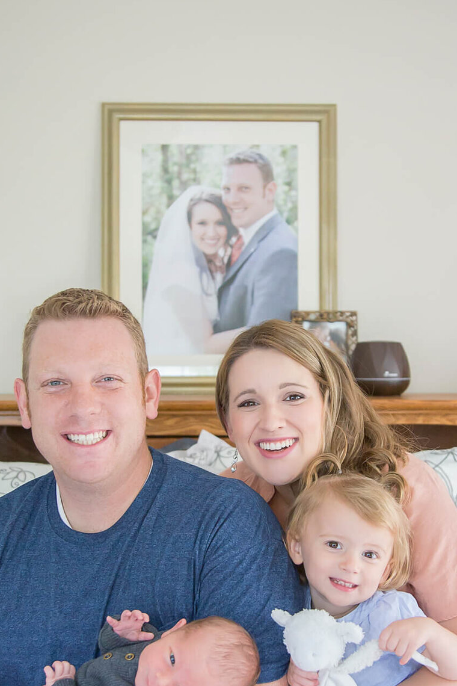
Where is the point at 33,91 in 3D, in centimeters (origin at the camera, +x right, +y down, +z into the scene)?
(-66, -85, 289)

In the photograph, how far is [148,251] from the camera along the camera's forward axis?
9.43 feet

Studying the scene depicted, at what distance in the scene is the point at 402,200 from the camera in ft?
9.53

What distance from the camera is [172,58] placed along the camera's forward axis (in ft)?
9.49

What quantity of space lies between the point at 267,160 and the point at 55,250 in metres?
0.79

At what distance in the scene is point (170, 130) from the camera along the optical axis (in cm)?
289

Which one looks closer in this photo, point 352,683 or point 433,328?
point 352,683

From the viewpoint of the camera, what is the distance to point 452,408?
2525mm

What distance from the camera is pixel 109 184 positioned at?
286cm

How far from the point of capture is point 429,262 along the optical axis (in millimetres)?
2895

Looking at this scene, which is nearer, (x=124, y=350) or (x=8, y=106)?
(x=124, y=350)

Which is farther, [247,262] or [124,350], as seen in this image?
[247,262]

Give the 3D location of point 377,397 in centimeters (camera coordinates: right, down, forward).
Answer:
(47, 17, 258)

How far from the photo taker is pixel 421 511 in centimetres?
133

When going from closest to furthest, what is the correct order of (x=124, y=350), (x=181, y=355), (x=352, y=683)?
1. (x=352, y=683)
2. (x=124, y=350)
3. (x=181, y=355)

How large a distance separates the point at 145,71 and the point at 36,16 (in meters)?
0.41

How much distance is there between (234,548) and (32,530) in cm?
36

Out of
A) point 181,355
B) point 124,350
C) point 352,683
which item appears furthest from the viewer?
point 181,355

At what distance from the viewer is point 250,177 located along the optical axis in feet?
9.49

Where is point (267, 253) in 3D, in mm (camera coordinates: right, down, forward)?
(135, -306, 2871)

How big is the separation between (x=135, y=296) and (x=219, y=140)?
61 cm

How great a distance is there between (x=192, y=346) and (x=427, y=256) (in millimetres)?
882

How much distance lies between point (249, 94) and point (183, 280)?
0.67 m
